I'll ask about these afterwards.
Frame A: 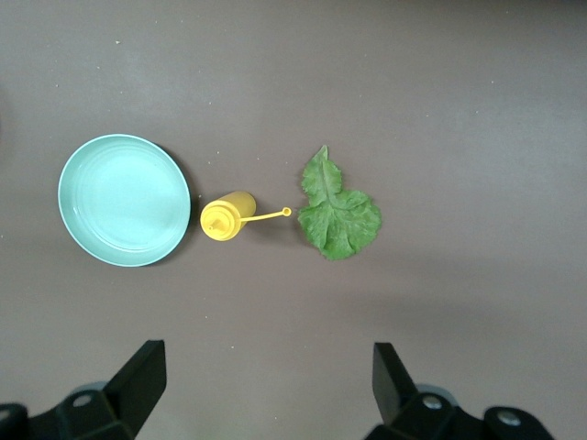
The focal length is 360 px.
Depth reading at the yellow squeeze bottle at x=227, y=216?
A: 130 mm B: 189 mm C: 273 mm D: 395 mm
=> D
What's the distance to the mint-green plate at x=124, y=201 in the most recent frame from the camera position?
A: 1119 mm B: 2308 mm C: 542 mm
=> C
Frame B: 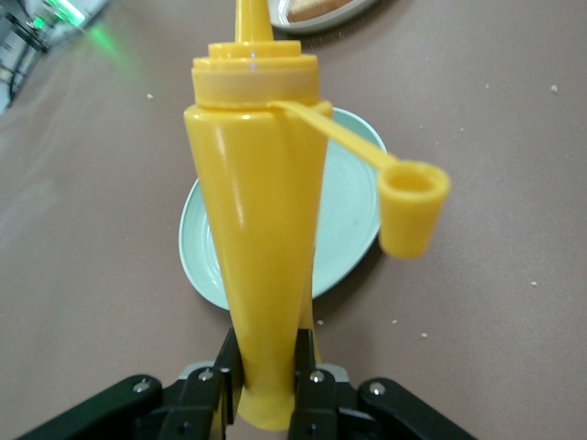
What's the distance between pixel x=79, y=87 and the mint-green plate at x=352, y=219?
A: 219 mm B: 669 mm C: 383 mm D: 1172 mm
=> B
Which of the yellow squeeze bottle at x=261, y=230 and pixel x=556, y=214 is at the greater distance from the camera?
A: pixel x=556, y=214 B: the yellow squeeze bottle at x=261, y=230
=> A
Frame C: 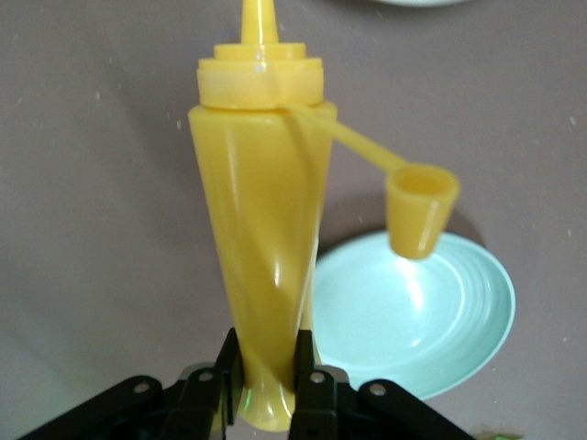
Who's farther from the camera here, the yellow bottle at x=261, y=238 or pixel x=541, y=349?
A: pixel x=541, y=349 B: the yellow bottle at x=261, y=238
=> A
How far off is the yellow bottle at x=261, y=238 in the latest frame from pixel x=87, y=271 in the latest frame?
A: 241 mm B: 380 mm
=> A
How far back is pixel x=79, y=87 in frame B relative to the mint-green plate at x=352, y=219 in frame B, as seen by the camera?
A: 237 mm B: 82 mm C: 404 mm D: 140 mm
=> C
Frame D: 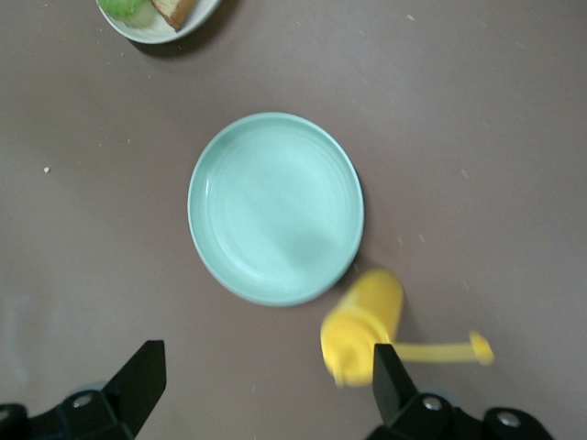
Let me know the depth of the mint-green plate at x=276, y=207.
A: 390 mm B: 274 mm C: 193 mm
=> A
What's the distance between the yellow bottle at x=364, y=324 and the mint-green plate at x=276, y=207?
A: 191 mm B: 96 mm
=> A
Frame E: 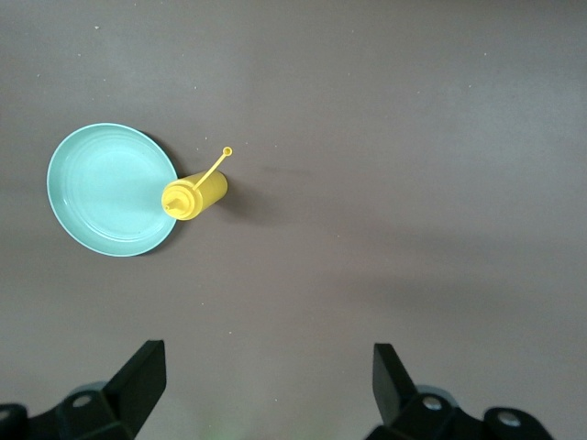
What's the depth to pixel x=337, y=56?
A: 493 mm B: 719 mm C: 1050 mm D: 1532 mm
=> A
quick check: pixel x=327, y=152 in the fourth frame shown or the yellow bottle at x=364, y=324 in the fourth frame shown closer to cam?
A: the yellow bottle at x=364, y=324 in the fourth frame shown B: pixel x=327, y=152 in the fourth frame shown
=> A
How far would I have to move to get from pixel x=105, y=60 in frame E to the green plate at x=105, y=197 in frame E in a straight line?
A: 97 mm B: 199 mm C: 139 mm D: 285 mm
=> B
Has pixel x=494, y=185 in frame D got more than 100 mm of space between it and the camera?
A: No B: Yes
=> B
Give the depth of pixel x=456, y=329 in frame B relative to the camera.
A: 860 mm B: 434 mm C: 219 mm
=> C
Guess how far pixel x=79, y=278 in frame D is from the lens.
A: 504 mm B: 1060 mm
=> A
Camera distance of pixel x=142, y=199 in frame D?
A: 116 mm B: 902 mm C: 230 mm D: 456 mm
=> D
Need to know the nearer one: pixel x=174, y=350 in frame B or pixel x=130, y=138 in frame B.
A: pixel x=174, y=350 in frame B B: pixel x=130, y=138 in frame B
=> A
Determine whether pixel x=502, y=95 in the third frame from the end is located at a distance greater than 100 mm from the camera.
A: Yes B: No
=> A
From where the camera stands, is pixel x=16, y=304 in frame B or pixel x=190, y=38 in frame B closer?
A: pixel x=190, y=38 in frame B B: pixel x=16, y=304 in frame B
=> B
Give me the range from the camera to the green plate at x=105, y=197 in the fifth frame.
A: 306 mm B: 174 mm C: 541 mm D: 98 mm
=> C
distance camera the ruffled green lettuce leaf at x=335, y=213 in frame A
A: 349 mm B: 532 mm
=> B
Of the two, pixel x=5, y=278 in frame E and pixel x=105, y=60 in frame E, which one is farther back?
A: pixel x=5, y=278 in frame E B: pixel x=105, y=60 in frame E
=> A
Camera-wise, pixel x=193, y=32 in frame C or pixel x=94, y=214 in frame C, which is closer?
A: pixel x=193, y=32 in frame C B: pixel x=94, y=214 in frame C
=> A
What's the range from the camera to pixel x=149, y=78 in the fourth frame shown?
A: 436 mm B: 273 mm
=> A
